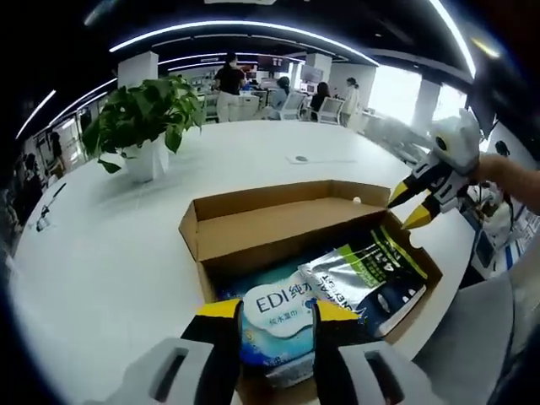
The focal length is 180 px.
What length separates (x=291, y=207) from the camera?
0.328 metres

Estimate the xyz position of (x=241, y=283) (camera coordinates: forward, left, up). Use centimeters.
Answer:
(20.5, 4.5, -7.7)

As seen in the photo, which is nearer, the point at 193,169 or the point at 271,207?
the point at 271,207

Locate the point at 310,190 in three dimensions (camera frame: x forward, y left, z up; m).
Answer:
(0.370, -0.067, 0.064)

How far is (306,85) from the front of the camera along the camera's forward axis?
2852 millimetres

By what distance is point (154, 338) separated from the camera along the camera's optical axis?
155mm

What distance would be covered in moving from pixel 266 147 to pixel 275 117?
2.214 metres

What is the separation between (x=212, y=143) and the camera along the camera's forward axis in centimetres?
62.6

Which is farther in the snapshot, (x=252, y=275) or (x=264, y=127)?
(x=264, y=127)

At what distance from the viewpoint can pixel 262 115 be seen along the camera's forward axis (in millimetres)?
2551

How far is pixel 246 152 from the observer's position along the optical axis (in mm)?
571

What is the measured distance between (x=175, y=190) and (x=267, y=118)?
261.7cm

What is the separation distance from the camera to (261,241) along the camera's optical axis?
189 mm

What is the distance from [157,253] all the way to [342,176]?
0.517 meters

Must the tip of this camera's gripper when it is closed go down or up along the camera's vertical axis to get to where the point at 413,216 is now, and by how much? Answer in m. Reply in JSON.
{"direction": "up", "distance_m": 0.056}

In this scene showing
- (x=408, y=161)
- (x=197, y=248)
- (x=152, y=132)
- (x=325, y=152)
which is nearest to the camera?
(x=197, y=248)

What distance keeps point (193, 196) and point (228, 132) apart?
0.496 m

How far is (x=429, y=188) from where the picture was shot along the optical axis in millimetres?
208

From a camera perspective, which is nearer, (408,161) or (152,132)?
(152,132)

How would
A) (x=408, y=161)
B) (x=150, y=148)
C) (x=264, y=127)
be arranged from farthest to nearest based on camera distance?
(x=408, y=161)
(x=264, y=127)
(x=150, y=148)

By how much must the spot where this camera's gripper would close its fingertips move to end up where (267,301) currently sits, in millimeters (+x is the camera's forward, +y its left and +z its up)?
(66, 11, -43)

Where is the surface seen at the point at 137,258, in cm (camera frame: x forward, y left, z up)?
(23.7, 24.9, -6.7)

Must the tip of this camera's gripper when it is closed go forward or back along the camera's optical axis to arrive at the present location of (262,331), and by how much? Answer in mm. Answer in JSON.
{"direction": "forward", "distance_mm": 40}

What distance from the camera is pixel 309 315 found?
0.178 meters

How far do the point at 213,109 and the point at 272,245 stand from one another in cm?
301.0

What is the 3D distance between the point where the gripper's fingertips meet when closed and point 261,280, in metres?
0.092
